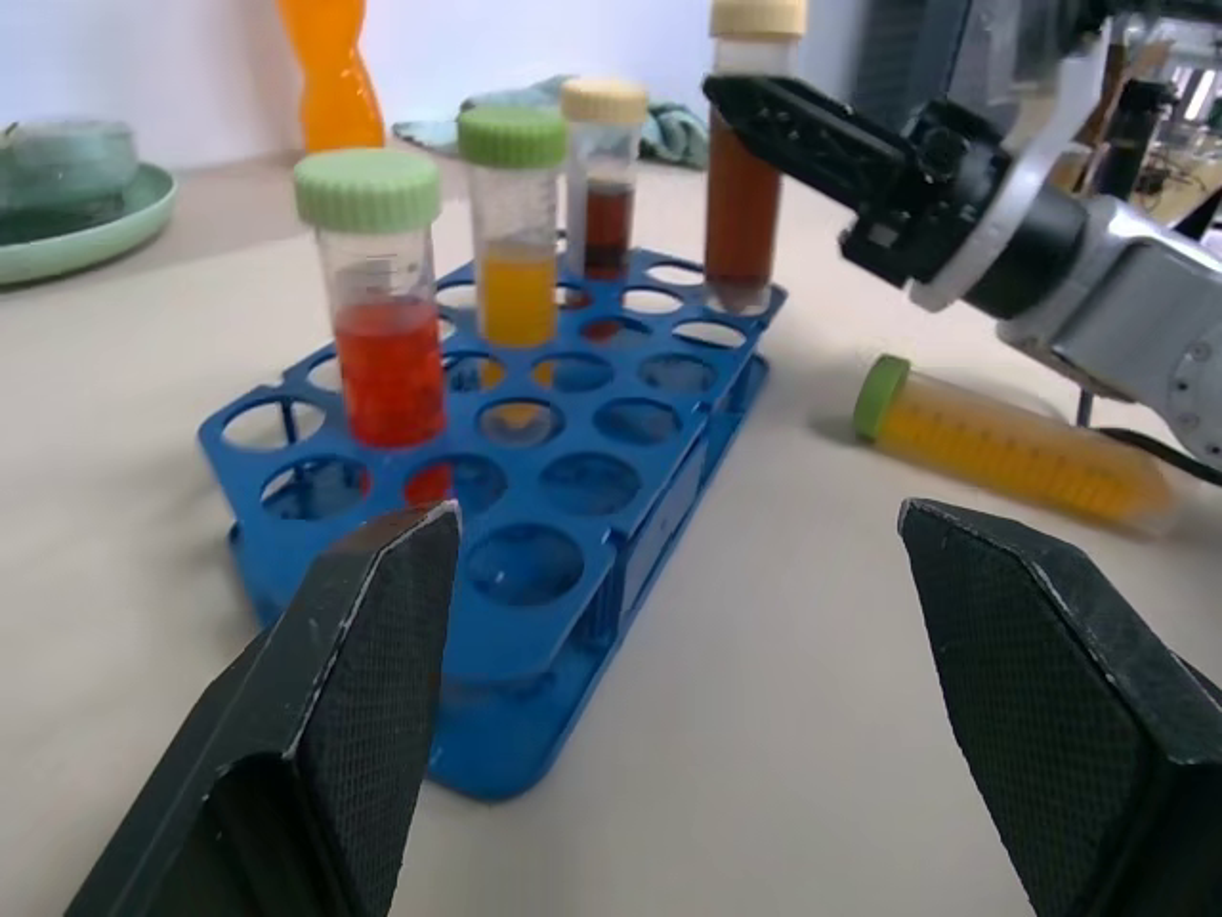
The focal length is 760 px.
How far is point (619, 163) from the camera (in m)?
0.288
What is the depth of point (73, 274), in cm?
40.6
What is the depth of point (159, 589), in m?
0.219
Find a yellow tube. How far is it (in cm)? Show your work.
Pixel: (1028, 457)
Endpoints: (1003, 492), (1033, 413)
Apparent span = √((1033 − 1003)² + (492 − 413)²) = 85 px
Real span ≈ 3.3 cm
Distance from the camera = focal length × real span ÷ apparent span = 760 × 3.3 ÷ 85 = 29.5 cm
